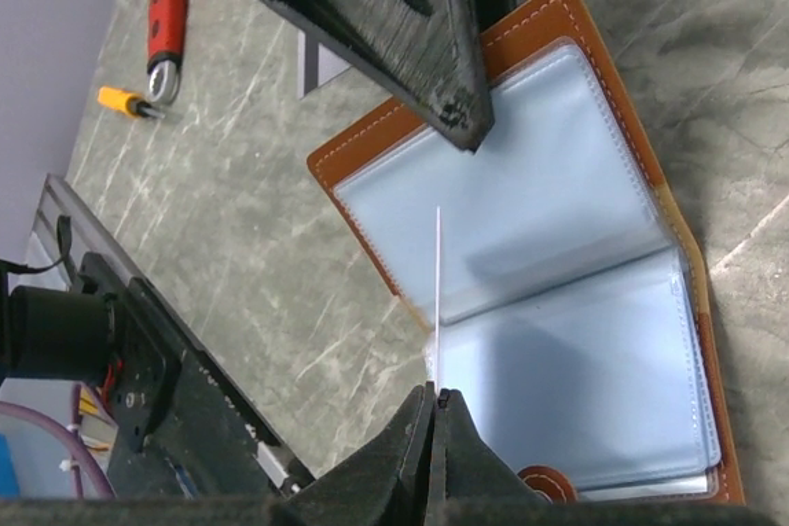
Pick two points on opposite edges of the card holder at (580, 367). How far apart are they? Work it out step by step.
Physical size ≈ 8.5 cm
Opposite edges: (444, 369), (683, 223)
Apparent size = √((683 - 444)² + (369 - 223)²) = 280 px
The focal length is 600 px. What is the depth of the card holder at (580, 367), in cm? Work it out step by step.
Depth = focal length · physical size / apparent size = 600 · 8.5 / 280 = 18.2 cm
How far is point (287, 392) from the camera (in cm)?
29.7
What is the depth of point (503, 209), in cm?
17.2
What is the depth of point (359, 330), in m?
0.27
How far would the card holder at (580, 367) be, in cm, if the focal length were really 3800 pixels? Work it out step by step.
Depth = focal length · physical size / apparent size = 3800 · 8.5 / 280 = 115.4 cm
